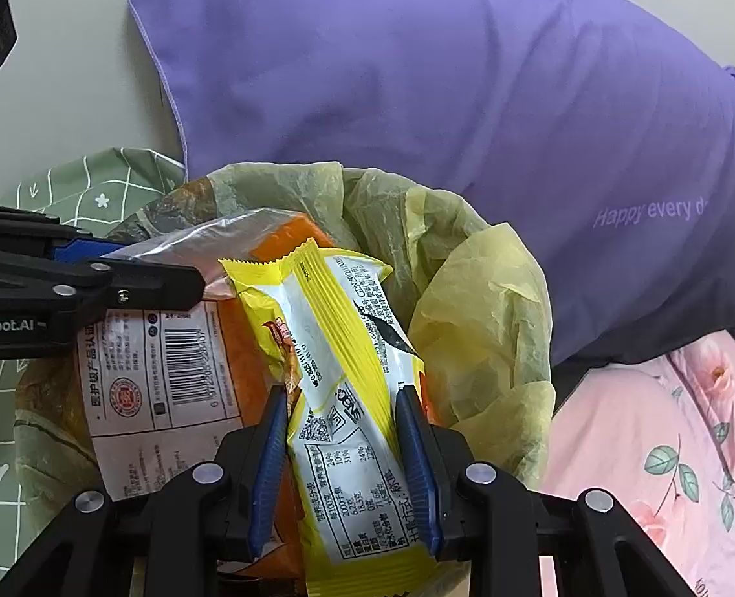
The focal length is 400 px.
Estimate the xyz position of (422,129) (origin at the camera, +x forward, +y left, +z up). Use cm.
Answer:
(27.1, -4.1, 12.2)

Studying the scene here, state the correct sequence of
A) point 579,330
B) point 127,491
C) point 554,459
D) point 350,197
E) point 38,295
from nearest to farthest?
point 38,295, point 127,491, point 350,197, point 554,459, point 579,330

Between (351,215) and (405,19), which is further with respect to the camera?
(405,19)

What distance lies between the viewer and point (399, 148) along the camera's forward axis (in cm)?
27.6

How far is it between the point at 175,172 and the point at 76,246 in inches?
7.72

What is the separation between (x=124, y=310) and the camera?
0.423 ft

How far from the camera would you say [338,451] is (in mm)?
105

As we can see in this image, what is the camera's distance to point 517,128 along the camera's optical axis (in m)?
0.29

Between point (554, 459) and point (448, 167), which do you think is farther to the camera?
point (554, 459)

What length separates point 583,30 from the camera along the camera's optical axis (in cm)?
27.5

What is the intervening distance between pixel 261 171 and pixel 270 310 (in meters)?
0.10

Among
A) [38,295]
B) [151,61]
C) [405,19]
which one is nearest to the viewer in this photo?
[38,295]

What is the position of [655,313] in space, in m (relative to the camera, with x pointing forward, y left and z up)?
(0.549, -0.487, -0.025)

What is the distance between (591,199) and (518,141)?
141 mm

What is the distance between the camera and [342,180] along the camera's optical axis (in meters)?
0.19

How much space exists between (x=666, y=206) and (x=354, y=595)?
0.57 metres

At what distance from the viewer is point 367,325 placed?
5.02 inches

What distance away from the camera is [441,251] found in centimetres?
17.3

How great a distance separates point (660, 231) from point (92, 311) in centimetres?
59.1

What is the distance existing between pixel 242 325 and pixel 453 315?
79 millimetres

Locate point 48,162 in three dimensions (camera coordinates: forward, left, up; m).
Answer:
(0.312, 0.342, 0.149)

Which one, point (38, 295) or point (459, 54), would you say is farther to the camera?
point (459, 54)

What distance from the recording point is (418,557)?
0.298 feet
